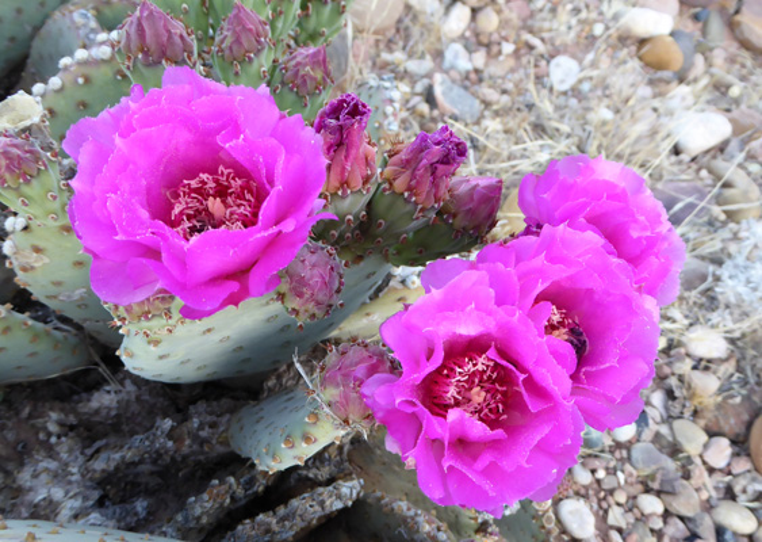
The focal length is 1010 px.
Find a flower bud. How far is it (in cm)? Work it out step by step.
Pixel: (347, 144)
Edge pixels: (343, 96), (351, 191)
Apparent size = sqrt((351 - 343)^2 + (191 - 96)^2) = 95 px
Real size ≈ 2.7 cm
Depth = focal length * real size / apparent size = 1010 * 2.7 / 95 = 28.7 cm
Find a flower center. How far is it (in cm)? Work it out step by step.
Pixel: (214, 203)
Edge pixels: (172, 210), (263, 195)
Apparent size = sqrt((263 - 172)^2 + (210 - 195)^2) = 92 px
Real size ≈ 2.6 cm
Depth = focal length * real size / apparent size = 1010 * 2.6 / 92 = 28.5 cm
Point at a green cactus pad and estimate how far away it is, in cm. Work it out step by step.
Pixel: (236, 334)
Edge pixels: (125, 363), (387, 271)
Apparent size = sqrt((387 - 125)^2 + (363 - 271)^2) = 278 px
Real size ≈ 9.9 cm
Depth = focal length * real size / apparent size = 1010 * 9.9 / 278 = 36.0 cm
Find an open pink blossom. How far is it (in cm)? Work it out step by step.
Pixel: (194, 193)
Edge pixels: (72, 214), (324, 168)
Apparent size = sqrt((324 - 72)^2 + (214 - 168)^2) = 256 px
Real size ≈ 6.8 cm
Depth = focal length * real size / apparent size = 1010 * 6.8 / 256 = 26.8 cm
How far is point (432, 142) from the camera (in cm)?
30.3
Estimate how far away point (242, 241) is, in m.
0.256
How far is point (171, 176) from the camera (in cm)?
28.1
